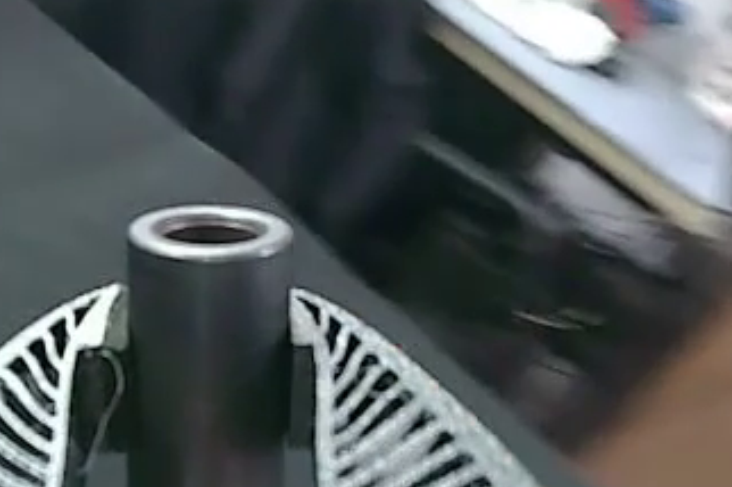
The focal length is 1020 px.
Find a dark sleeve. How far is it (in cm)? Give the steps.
Pixel: (205, 378)
Endpoints: (127, 375), (289, 381)
Span in the image = √((289 − 127)² + (381 − 375)²) = 162 px
Real span ≈ 2.0 cm
Distance = focal length × real span / span in the image = 1020 × 2.0 / 162 = 12.6 cm
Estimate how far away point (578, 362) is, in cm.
171.5
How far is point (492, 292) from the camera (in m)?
1.422
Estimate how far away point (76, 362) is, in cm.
12.0
